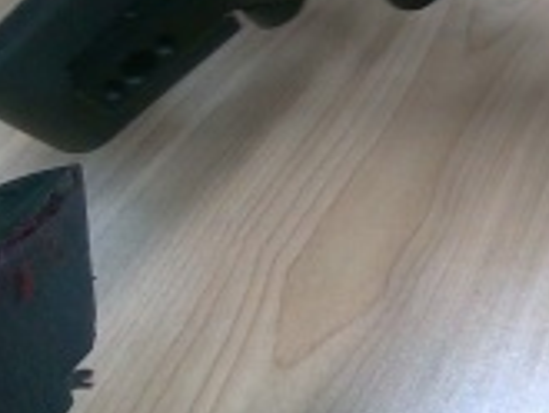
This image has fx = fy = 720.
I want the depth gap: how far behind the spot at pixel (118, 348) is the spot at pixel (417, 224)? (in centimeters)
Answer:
It's 3.2 centimetres deeper.
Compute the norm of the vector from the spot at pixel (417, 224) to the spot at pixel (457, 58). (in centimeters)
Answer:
Best guess: 6.9 centimetres.
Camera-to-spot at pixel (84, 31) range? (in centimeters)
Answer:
Approximately 10.1 centimetres.
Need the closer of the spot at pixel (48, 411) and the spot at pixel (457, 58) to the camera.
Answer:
The spot at pixel (48, 411) is nearer.
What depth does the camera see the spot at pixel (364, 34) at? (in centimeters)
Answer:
Depth: 23.0 centimetres.
